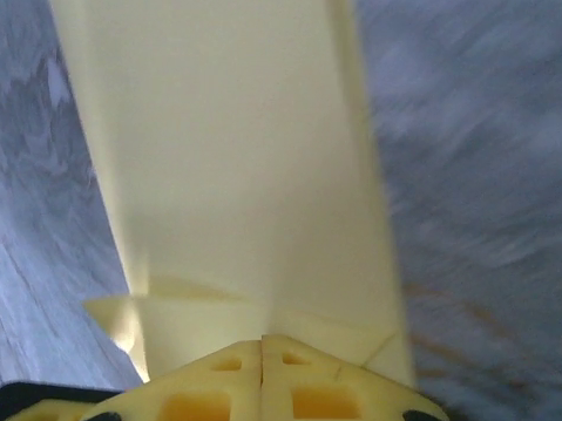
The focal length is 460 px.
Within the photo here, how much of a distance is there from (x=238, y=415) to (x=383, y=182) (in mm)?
38

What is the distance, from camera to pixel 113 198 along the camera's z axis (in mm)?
136

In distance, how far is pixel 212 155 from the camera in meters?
0.093

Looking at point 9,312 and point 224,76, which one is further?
point 9,312

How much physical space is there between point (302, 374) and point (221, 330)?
0.037 metres

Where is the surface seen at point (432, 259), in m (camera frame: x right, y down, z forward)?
(0.020, 0.007, 0.064)

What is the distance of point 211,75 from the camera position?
0.285ft

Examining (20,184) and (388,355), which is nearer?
(388,355)

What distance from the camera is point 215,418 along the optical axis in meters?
0.073

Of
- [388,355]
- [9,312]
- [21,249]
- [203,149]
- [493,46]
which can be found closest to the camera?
[493,46]

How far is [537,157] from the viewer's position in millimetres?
50

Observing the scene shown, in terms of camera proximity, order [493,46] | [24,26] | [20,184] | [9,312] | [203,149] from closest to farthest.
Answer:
[493,46]
[203,149]
[24,26]
[20,184]
[9,312]

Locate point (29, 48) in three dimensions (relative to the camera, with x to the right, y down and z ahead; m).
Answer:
(-0.100, -0.064, 0.173)

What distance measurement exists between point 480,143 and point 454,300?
22mm

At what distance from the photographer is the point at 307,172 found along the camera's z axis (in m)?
0.075

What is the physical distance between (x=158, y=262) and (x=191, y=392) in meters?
0.057

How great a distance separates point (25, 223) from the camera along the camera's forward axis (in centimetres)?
25.7

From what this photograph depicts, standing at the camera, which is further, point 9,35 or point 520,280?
point 9,35

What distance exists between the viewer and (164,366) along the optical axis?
5.47 inches

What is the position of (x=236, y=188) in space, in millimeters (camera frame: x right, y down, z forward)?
(-9, -4, 90)

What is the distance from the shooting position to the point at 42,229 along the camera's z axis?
0.747ft

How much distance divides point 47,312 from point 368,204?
0.859ft

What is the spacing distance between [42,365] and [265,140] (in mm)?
332
